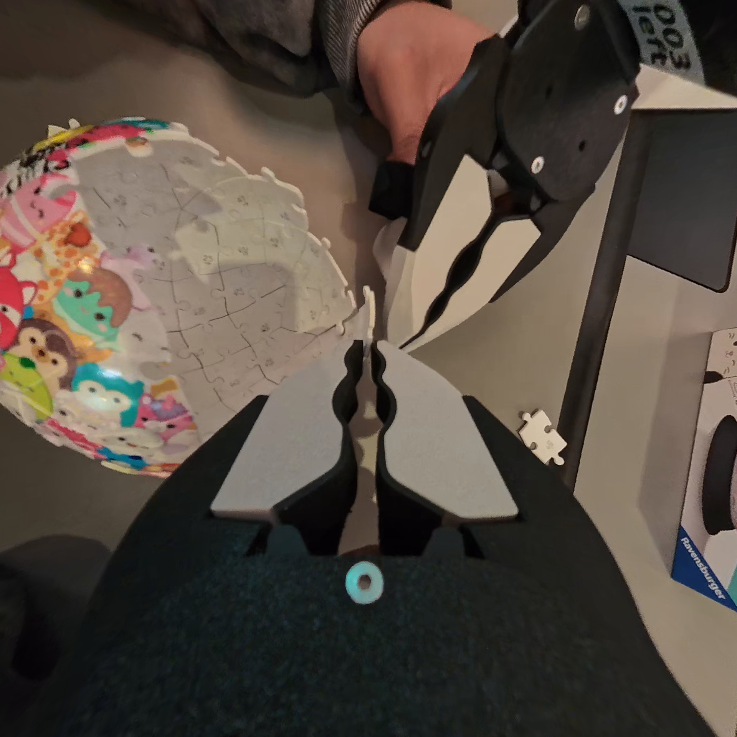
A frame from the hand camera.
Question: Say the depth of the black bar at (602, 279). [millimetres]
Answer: Around 240 millimetres.

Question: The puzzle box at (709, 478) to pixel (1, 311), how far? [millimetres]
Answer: Close to 365 millimetres.

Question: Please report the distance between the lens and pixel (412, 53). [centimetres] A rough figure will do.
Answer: Depth: 15 centimetres.

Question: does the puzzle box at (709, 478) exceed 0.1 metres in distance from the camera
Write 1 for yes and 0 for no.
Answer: 1

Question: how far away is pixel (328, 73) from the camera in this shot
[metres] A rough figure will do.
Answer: Estimated at 0.21 metres.

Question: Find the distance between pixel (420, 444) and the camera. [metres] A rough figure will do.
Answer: Approximately 0.08 metres.

